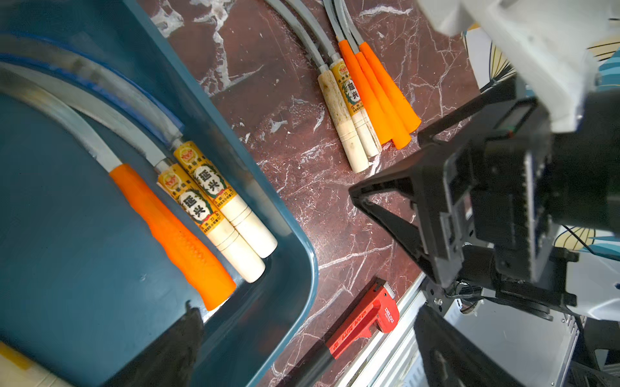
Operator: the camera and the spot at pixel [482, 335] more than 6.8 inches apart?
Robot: Yes.
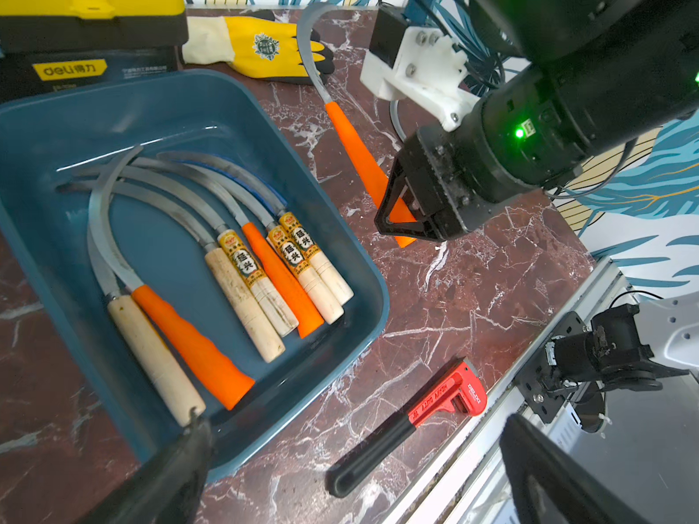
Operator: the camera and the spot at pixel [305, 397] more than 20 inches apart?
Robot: No.
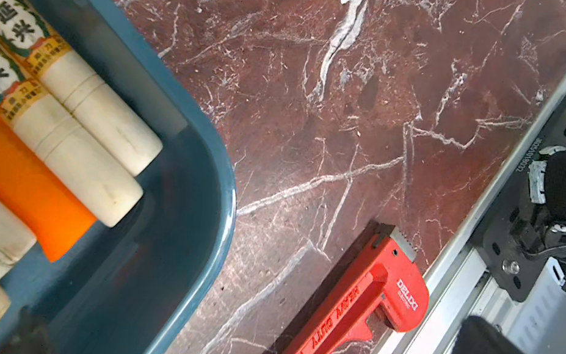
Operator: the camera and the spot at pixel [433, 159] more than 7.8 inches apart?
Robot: Yes.
